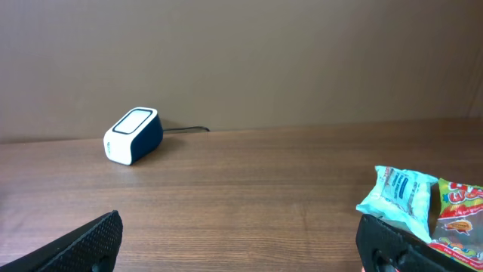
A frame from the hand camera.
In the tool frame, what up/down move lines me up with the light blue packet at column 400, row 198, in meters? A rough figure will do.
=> Go 0.14 meters down.
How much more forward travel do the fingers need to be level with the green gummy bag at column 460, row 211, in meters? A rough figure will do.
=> 0.16 meters more.
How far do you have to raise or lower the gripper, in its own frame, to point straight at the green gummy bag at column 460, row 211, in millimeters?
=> Move the gripper 140 millimeters down.
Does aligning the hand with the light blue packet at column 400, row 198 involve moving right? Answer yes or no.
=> Yes
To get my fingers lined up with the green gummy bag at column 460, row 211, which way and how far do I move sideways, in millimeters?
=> Something like 273 millimeters to the right.
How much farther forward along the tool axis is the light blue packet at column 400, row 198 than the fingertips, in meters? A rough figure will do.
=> It's 0.19 meters.
